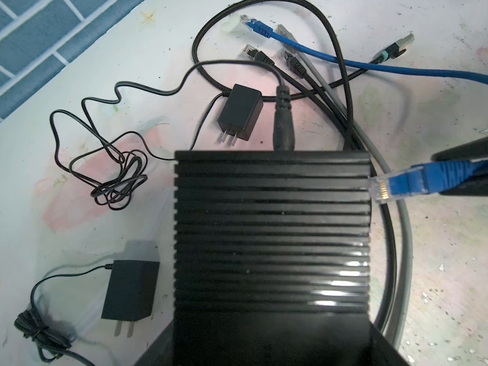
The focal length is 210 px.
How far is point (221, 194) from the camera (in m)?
0.072
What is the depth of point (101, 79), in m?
0.306
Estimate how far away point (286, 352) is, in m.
0.070
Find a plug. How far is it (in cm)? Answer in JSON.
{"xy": [130, 293], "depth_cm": 19.9}
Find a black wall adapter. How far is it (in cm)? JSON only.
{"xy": [236, 120], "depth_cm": 23.8}
